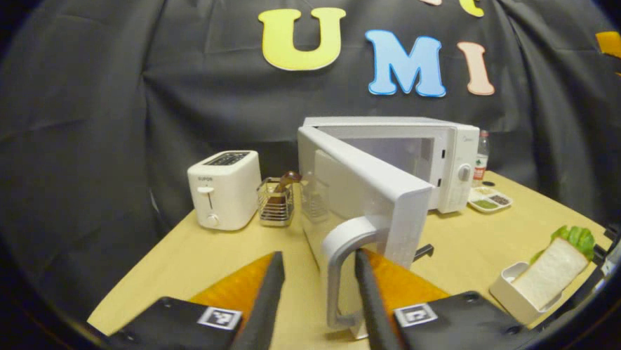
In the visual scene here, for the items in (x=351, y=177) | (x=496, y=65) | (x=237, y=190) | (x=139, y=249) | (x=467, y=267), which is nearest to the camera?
(x=351, y=177)

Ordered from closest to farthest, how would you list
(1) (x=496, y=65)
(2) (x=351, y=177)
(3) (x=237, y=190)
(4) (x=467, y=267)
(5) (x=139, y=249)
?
(2) (x=351, y=177)
(4) (x=467, y=267)
(3) (x=237, y=190)
(5) (x=139, y=249)
(1) (x=496, y=65)

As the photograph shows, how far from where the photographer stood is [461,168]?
18.58 inches

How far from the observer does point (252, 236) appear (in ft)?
1.710

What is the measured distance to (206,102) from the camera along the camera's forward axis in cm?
73.4

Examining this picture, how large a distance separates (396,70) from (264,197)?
2.408ft

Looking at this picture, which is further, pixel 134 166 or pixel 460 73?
pixel 460 73

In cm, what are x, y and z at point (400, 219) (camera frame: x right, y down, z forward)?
(6.0, 3.5, 14.0)

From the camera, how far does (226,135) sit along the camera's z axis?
2.568ft

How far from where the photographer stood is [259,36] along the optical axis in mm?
686

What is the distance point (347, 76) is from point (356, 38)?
198 mm

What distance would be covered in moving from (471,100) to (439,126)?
598mm

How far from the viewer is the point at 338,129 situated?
0.445m

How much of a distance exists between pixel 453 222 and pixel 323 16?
93.9cm

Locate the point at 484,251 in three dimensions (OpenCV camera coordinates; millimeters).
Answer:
(382, 210, 362)

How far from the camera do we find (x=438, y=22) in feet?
2.240

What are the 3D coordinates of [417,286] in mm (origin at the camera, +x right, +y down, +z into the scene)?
(55, 68, 94)

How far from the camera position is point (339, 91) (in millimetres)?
776

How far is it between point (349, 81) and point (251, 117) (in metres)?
0.395

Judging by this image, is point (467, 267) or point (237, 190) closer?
point (467, 267)

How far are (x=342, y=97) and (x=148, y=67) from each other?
0.830 metres

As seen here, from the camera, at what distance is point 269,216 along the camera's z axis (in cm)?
56.2
